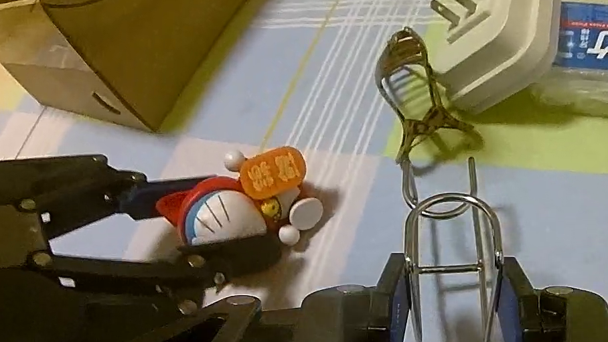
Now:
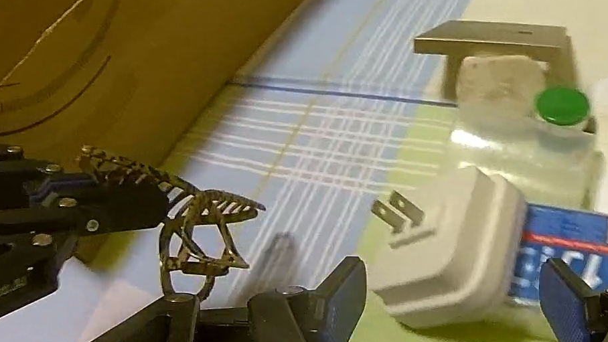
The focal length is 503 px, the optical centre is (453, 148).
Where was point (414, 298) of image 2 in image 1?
[471, 73]
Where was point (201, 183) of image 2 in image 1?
[261, 44]
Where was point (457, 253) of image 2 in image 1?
[509, 23]
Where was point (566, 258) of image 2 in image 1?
[601, 38]
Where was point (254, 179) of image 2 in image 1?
[311, 31]
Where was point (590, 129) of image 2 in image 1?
out of view
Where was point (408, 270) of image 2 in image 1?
[469, 48]
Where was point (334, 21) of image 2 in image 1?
out of view
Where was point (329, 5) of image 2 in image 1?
out of view
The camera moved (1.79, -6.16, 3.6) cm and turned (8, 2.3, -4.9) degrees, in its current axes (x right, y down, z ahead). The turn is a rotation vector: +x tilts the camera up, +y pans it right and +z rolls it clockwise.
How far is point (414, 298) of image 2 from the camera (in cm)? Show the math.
Match in image 1: (471, 73)
Lens distortion: small
Corrected for the turn = (471, 73) rotated by (-8, -2.3, 4.9) degrees = (454, 145)
Disparity in y = 145 - 298 = -153 px
Pixels from centre = 145 - 148 = -3 px
Depth = (focal length · move down - pixels from centre · move ahead) / disparity = (503 · (-6.16) - (-3) · 3.6) / (-153) = (-3098.48 - (-10.8)) / (-153) = -3087.68 / (-153) = 20.2 cm
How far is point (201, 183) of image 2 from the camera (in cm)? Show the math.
Match in image 1: (261, 44)
Lens distortion: too large to triangulate
Estimated depth ≈ 29.3 cm
